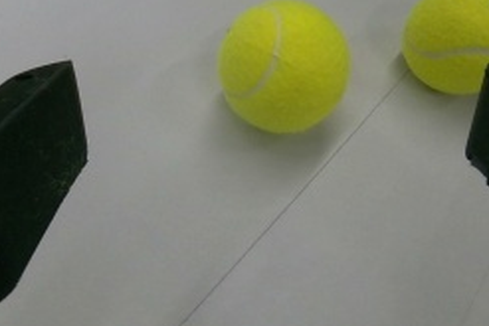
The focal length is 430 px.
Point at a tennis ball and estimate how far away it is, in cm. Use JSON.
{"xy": [282, 58], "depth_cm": 18.8}
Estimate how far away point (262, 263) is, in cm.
19.4
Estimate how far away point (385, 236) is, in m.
0.210
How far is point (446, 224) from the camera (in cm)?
21.9
